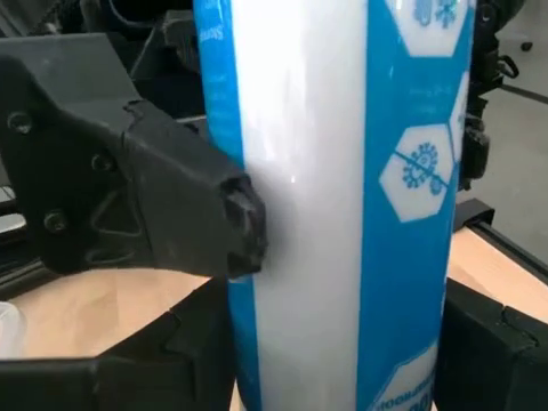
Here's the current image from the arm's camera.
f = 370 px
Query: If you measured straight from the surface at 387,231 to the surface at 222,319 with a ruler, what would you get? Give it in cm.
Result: About 3.8 cm.
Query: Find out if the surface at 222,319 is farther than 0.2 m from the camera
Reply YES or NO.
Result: NO.
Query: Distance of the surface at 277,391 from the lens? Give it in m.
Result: About 0.072 m.
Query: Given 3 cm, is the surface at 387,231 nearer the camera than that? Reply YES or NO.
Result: NO.
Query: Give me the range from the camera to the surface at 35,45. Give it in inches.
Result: About 3.3 in.
